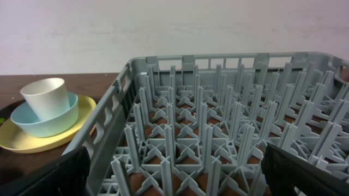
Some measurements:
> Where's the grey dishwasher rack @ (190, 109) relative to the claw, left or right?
right
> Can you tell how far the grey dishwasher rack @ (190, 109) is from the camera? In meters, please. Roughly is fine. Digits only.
0.40
